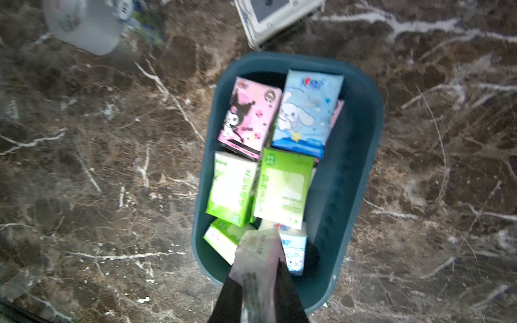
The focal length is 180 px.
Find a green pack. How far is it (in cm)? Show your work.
Location: (286, 168)
Endpoints: (276, 222), (289, 152)
Size in pixels = sqrt((289 - 276)^2 + (222 - 152)^2) = 71 px
True size: about 7.0 cm
Distance = focal length * true size / size in pixels = 180 * 7.0 / 71 = 17.7 cm
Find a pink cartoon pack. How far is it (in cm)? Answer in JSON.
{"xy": [255, 98], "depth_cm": 18.8}
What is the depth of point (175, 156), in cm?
29.4
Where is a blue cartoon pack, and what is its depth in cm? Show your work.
Location: (311, 91)
Endpoints: (280, 104), (331, 117)
Size in pixels = sqrt((331 - 280)^2 + (117 - 104)^2) = 53 px
True size: about 5.0 cm
Distance = focal length * true size / size in pixels = 180 * 5.0 / 53 = 17.0 cm
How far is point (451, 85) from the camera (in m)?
0.195
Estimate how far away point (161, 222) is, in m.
0.314
